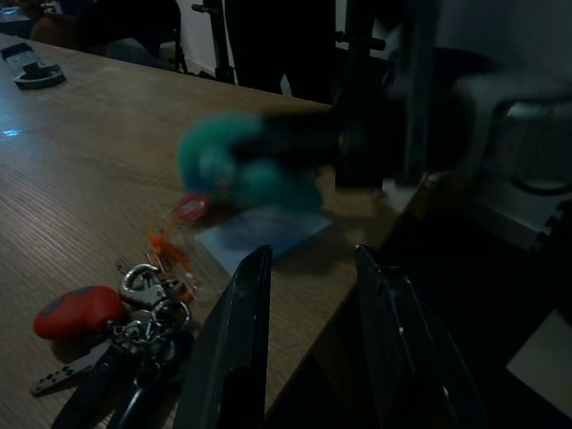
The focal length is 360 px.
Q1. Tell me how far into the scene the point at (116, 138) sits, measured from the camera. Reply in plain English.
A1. Estimated at 39.3 cm.

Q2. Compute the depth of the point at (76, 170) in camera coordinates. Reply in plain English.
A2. It's about 34.2 cm away.

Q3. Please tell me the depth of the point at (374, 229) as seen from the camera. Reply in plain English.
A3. I'd estimate 27.4 cm.

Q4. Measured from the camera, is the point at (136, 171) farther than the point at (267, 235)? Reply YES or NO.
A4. YES

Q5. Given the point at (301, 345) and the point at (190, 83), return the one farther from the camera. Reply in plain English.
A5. I think the point at (190, 83).

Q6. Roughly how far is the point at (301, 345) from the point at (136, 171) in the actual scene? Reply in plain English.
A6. That's roughly 23.5 cm.

